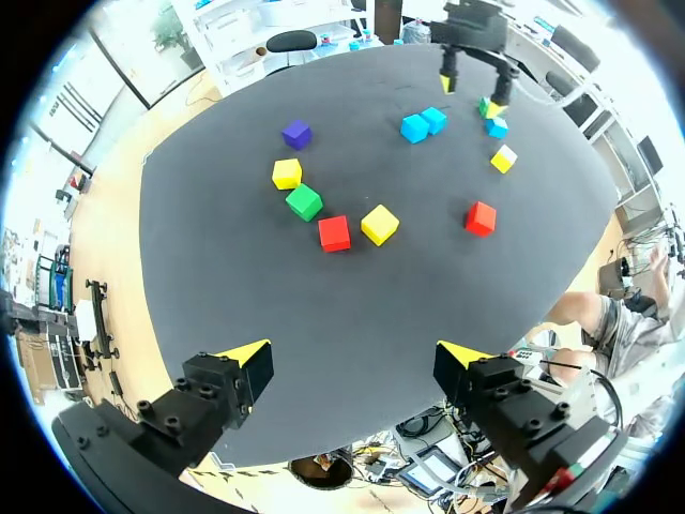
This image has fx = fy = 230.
What's the camera's distance to the spot at 488,257? Tell me briefly. Answer: The spot at 488,257 sits about 25.8 cm away.
What's the camera's distance to the spot at 399,384? Tell me briefly. Answer: The spot at 399,384 sits about 23.0 cm away.
What's the camera's distance to the spot at 204,187? Tell me briefly. Answer: The spot at 204,187 sits about 29.8 cm away.
What's the camera's distance to the spot at 319,373? Tell me briefly. Answer: The spot at 319,373 sits about 23.6 cm away.
